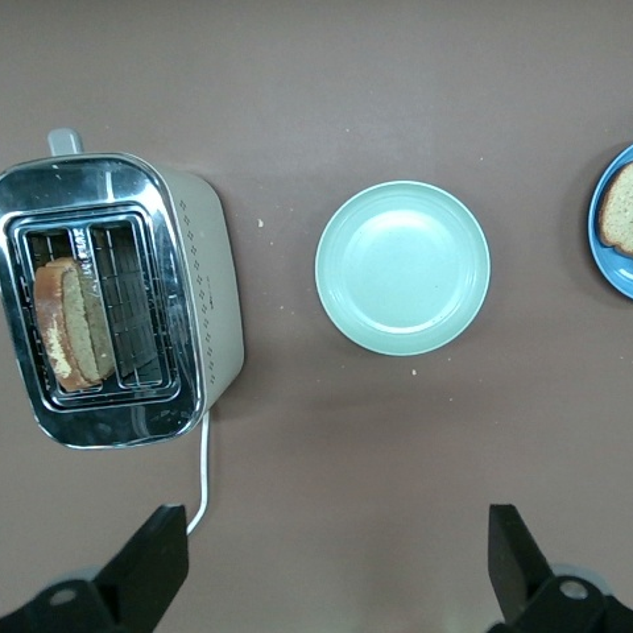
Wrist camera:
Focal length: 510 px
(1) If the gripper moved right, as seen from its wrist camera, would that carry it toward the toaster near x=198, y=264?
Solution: No.
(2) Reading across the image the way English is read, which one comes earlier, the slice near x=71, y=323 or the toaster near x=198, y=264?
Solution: The slice.
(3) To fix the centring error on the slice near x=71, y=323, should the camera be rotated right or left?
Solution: Left.
